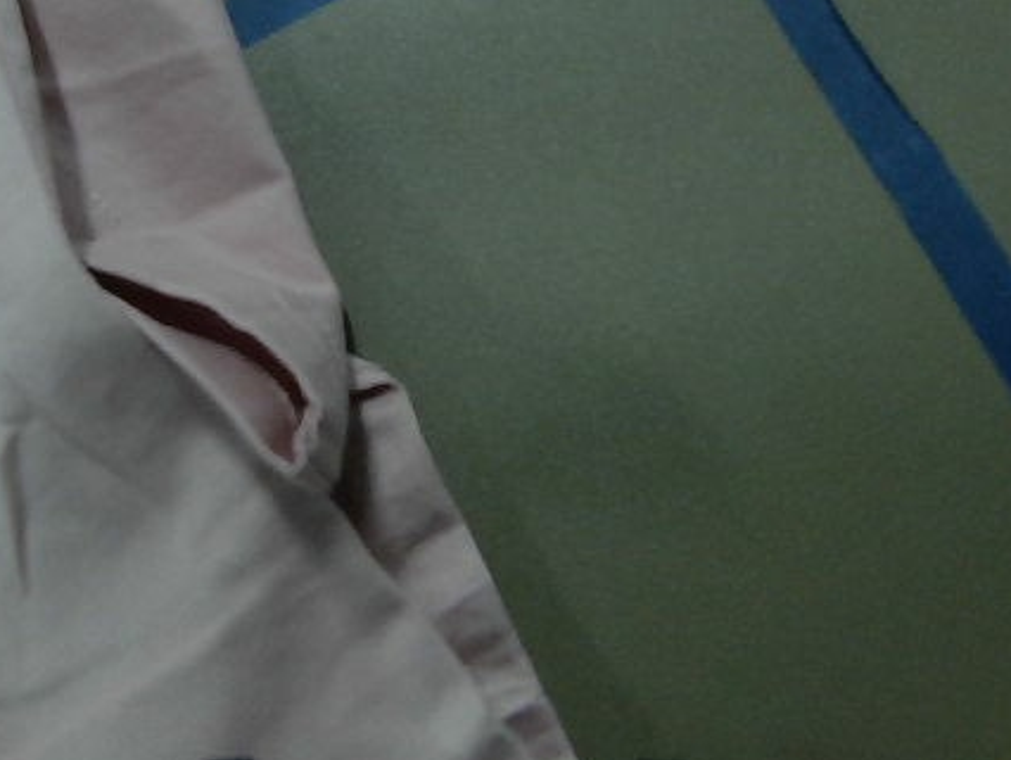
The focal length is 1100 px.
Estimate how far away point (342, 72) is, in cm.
18.7
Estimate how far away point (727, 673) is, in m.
0.158
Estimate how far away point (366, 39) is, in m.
0.187
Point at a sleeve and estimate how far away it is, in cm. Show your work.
Pixel: (176, 191)
Opposite edges: (43, 102), (232, 31)
Apparent size = sqrt((232 - 43)^2 + (102 - 31)^2) = 202 px
Physical size ≈ 3.6 cm
Depth = focal length * physical size / apparent size = 1100 * 3.6 / 202 = 19.6 cm
